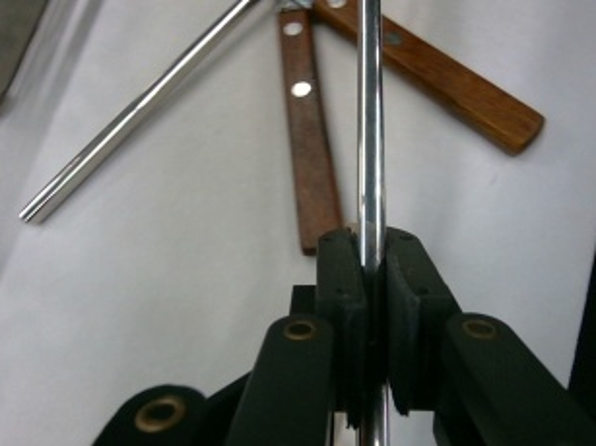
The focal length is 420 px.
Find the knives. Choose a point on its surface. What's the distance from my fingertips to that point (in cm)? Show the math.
Where the fingertips would meet: pixel (365, 261), depth ≈ 11.4 cm
Knives: pixel (307, 136), depth ≈ 15.2 cm
Ahead = object depth − fingertip depth = 15.2 − 11.4 = 3.8 cm
Right of the fingertips ≈ -1.7 cm
Down from the fingertips ≈ -4.2 cm
Distance = √(ahead² + right² + down²) = √(3.8² + (-1.7)² + (-4.2)²) = 5.9 cm
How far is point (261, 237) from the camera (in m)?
0.16
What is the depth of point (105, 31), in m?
0.19
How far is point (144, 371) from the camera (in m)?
0.15
